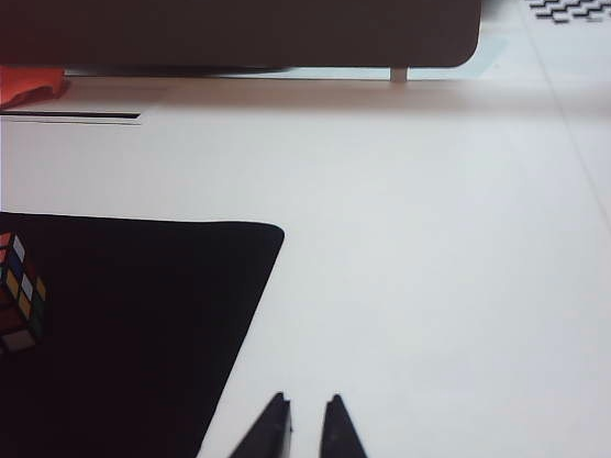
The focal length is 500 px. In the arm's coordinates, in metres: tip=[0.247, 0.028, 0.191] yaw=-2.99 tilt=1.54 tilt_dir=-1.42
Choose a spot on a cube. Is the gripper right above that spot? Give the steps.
Cube: at (19, 292)
Going straight down, the gripper lands: below the picture
Error right in the picture ≈ -0.215 m
Error up in the picture ≈ 0.177 m
Picture right, in the arm's axes = (cos(yaw), sin(yaw)) = (cos(-2.99), sin(-2.99)) = (-0.989, -0.151)
Picture up, in the arm's axes = (-sin(yaw), cos(yaw)) = (0.151, -0.989)
Move = error right · picture right + error up · picture up = -0.215 · (-0.989, -0.151) + 0.177 · (0.151, -0.989) = (0.239, -0.143) m
Target = tip + move = (0.247, 0.028) + (0.239, -0.143) = (0.486, -0.115) m
Distance to move = √(0.239² + (-0.143)²) = 0.279 m
Lined up (within 0.02 m)? 0.279 ≥ 0.02, so no
